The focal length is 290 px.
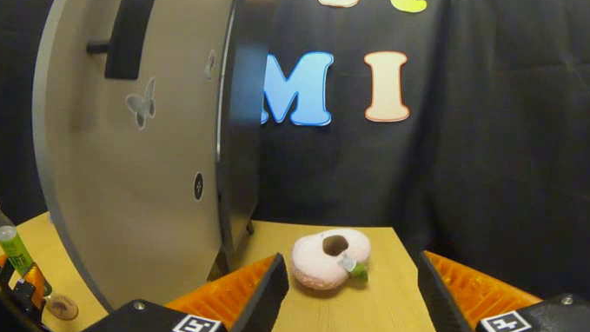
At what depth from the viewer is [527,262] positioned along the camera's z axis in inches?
20.26

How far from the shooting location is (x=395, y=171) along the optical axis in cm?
93.4

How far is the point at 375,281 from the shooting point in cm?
56.1

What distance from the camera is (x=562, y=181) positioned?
43.7 cm

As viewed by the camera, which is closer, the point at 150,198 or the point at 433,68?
the point at 150,198

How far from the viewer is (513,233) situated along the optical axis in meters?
0.576

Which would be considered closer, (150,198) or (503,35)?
(150,198)

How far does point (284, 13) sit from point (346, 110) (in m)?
0.489

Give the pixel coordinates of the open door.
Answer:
(142, 100)

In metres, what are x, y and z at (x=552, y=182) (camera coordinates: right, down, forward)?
(0.622, 0.076, 0.468)

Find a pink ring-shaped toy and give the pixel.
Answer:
[330,258]

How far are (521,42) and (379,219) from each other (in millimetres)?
844

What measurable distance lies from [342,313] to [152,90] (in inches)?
19.94

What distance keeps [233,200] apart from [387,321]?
387mm

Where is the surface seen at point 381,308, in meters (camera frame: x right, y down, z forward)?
(0.150, 0.329, 0.467)

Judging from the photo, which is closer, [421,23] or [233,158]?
[233,158]

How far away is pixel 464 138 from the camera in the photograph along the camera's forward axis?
2.623 feet

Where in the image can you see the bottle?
(9, 243)

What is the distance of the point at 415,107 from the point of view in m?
0.903

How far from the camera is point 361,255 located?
567 mm
